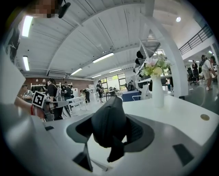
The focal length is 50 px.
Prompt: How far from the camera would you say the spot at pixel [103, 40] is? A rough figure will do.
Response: It's roughly 6 ft from the lens.

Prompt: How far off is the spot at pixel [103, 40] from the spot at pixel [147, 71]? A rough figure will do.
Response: 8 ft or so.

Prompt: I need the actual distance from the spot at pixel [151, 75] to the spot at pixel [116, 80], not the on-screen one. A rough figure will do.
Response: Straight line: 16 ft.

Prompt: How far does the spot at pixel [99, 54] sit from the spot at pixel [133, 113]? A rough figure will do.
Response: Best guess: 10 ft.

